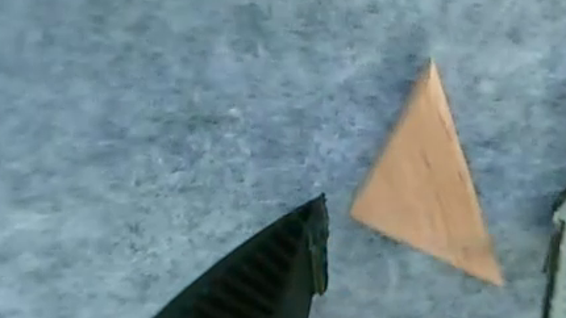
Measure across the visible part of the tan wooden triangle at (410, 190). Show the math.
Actual span ≈ 2.4 cm
Edge pixels: (350, 210), (469, 172)
Apparent span = √((469 − 350)² + (210 − 172)²) = 125 px
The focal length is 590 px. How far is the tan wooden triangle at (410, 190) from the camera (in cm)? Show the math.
Depth = focal length × actual span / apparent span = 590 × 2.4 / 125 = 11.3 cm
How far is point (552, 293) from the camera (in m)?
0.094
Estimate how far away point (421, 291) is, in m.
0.130
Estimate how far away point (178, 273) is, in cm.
12.9
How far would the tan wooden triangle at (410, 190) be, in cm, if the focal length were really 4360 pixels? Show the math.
Depth = focal length × actual span / apparent span = 4360 × 2.4 / 125 = 83.7 cm
